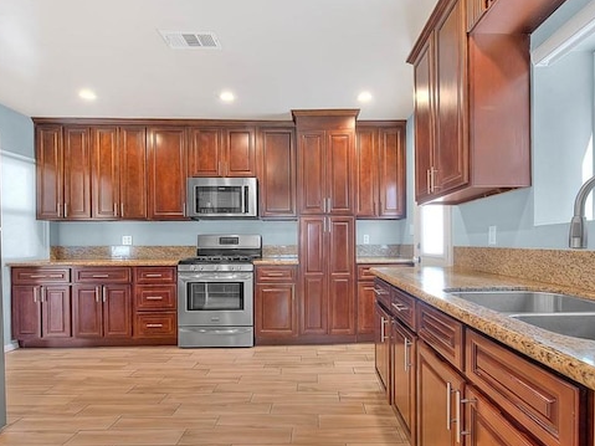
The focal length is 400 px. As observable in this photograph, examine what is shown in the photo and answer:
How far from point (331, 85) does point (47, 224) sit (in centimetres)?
362

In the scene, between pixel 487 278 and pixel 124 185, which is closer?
pixel 487 278

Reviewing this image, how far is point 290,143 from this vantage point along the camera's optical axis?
4.47m

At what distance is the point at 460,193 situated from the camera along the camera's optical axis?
2.26 metres

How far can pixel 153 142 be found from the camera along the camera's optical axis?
14.8 ft

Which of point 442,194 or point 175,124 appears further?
point 175,124

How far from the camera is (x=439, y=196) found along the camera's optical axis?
2299mm

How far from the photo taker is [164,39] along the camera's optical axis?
8.69 ft

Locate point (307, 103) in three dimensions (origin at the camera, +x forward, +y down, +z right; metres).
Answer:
(3.93, -1.19, 0.11)

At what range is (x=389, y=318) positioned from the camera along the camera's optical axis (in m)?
2.43

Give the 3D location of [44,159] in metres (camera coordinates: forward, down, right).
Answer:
(4.51, -0.69, -2.76)

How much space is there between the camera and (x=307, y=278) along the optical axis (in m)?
4.18

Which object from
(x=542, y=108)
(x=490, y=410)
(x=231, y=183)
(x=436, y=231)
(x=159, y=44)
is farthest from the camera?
(x=231, y=183)

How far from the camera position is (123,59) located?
2.96m

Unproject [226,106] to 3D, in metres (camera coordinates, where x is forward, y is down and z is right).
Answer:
(4.01, -1.17, -0.70)

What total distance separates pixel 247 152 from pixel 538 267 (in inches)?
130

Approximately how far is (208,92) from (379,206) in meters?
2.16

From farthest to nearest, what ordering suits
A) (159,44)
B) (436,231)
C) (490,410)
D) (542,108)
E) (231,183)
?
(231,183), (436,231), (159,44), (542,108), (490,410)

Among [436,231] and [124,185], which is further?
[124,185]

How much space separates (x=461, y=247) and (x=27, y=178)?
442 cm

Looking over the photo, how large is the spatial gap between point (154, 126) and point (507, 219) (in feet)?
12.3

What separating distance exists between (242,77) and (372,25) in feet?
4.11

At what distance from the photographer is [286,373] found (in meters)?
3.31
